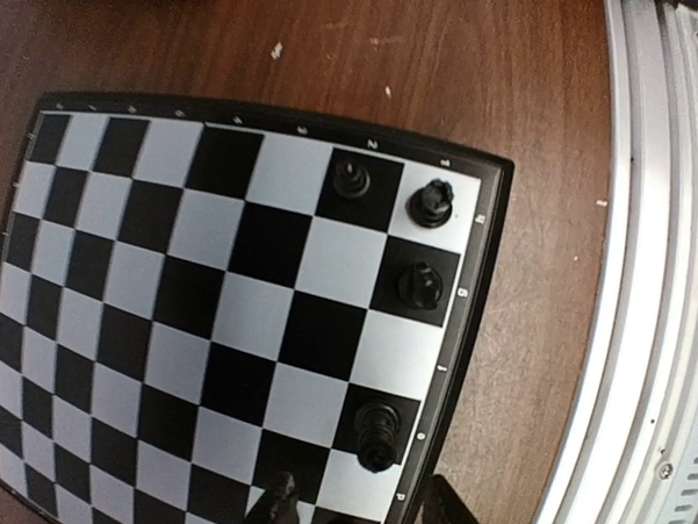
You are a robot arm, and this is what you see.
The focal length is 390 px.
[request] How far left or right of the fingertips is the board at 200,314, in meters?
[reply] left by 0.071 meters
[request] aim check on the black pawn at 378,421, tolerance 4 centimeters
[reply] yes
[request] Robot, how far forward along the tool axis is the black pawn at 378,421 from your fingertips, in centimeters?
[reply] 4.9 centimeters
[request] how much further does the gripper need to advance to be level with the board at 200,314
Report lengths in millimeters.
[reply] 80 millimeters
